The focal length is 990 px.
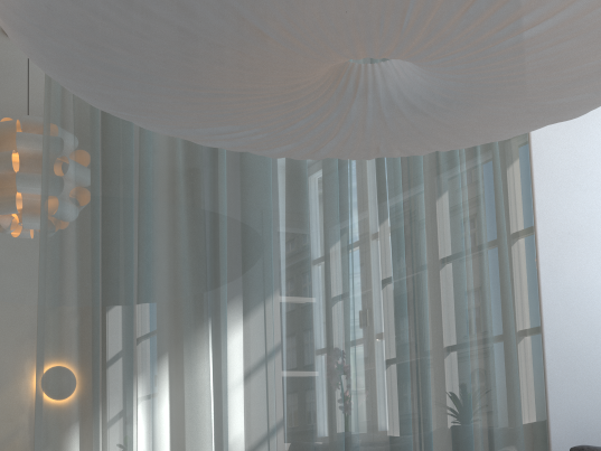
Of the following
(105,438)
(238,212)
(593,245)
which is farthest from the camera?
(593,245)

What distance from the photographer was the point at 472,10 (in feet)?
5.53

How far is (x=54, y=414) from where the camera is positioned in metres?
2.73

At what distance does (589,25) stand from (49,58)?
1019 millimetres

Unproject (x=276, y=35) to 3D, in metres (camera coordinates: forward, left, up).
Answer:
(1.75, 0.04, 0.32)

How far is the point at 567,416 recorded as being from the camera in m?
3.52

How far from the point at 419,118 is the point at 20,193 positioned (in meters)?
1.24

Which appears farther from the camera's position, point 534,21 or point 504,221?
point 504,221

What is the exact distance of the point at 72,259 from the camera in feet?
9.38

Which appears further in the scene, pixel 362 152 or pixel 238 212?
pixel 238 212

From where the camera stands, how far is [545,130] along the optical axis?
3780 mm

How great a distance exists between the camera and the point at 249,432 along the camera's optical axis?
2.97m

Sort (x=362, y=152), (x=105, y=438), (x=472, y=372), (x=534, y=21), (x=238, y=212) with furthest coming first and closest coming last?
(x=472, y=372) > (x=238, y=212) > (x=105, y=438) > (x=362, y=152) > (x=534, y=21)

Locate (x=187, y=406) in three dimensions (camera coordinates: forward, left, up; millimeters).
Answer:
(2904, 333, -534)

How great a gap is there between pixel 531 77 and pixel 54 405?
158cm

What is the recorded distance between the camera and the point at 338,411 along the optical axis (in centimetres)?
312

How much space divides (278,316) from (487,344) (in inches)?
32.0

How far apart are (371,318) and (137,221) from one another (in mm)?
827

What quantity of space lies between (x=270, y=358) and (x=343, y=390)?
0.27 metres

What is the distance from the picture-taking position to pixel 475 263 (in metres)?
3.49

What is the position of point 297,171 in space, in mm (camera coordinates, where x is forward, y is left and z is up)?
(3253, 9, 171)

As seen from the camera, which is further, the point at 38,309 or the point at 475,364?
the point at 475,364

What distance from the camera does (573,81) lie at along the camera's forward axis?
201 centimetres
